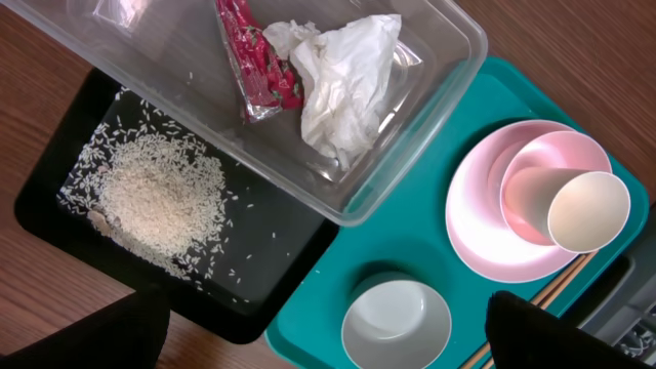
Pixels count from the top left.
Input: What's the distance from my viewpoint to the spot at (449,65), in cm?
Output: 33.8
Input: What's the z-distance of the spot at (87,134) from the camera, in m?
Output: 0.334
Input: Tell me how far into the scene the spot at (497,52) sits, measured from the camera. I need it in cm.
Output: 35.1
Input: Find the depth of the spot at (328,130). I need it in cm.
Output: 32.1
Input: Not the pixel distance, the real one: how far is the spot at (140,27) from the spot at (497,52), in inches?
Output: 14.2
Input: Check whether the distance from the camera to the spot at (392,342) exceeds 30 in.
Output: no
